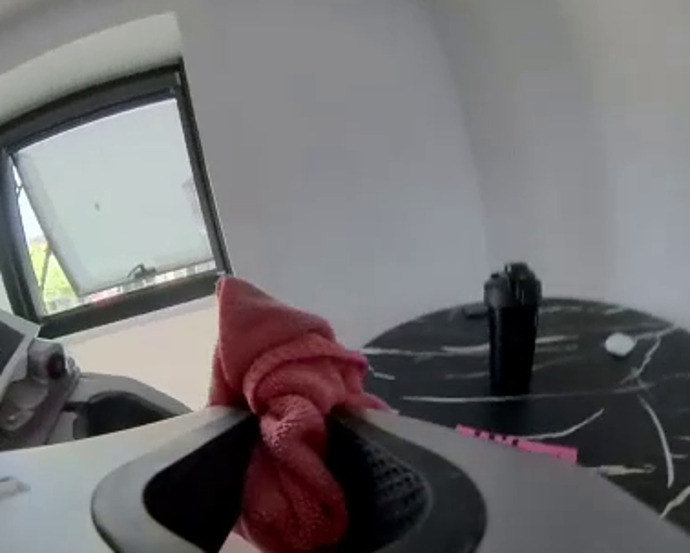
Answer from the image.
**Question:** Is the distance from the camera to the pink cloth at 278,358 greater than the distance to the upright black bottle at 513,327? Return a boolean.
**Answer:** false

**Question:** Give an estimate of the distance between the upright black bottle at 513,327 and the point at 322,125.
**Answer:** 0.809 m

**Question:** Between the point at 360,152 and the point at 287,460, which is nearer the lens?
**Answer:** the point at 287,460

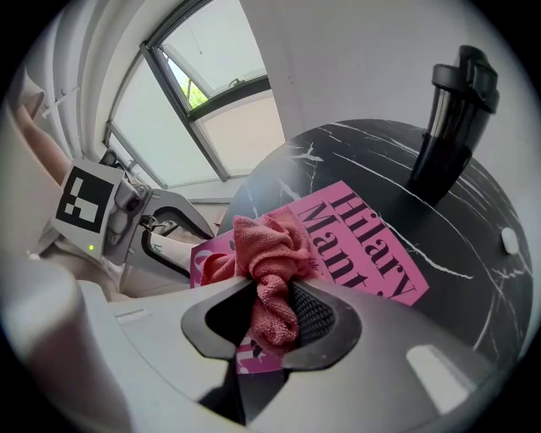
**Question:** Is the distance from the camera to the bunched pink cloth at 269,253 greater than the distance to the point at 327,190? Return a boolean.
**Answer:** false

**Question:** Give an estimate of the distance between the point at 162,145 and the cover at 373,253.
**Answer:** 2.333 m

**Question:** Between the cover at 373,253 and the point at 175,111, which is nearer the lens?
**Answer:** the cover at 373,253

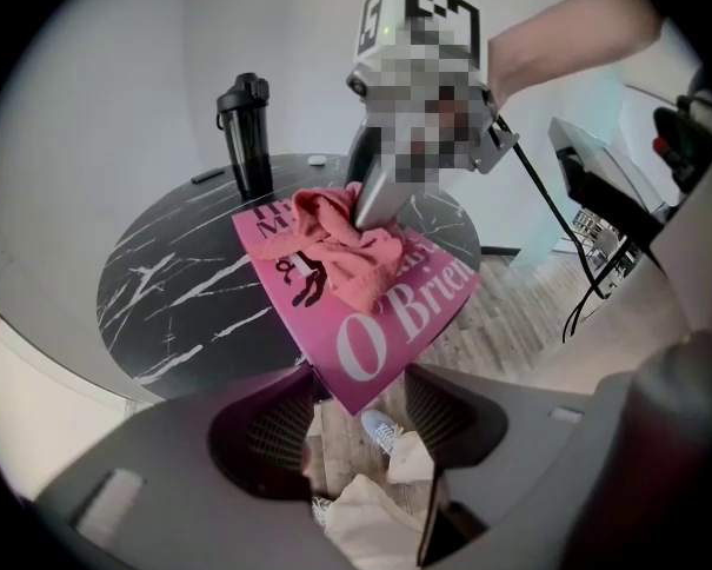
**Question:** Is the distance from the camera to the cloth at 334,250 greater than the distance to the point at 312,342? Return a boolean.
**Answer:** true

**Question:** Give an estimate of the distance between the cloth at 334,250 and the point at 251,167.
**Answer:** 0.289 m

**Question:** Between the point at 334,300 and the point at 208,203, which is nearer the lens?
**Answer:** the point at 334,300

